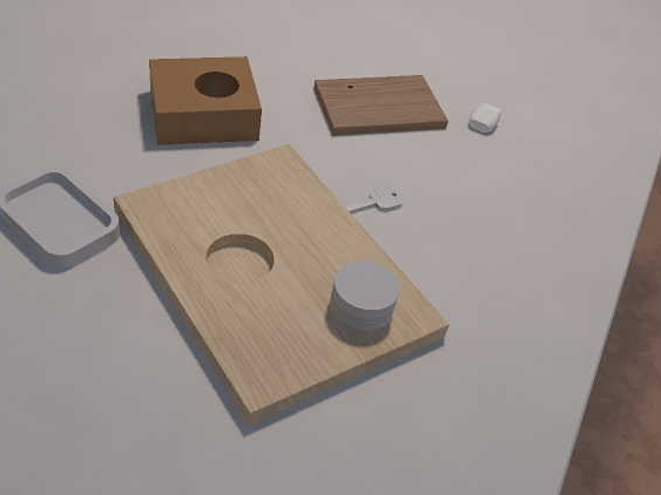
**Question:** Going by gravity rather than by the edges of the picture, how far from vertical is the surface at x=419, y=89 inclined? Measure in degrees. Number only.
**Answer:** 90

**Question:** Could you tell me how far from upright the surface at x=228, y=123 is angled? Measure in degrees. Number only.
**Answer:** 0

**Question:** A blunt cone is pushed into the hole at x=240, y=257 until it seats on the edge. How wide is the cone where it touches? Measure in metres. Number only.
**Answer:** 0.048

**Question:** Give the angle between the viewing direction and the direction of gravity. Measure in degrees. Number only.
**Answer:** 45

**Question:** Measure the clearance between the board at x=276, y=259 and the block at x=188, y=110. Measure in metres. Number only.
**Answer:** 0.028

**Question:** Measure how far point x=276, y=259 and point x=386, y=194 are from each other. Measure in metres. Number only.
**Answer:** 0.126

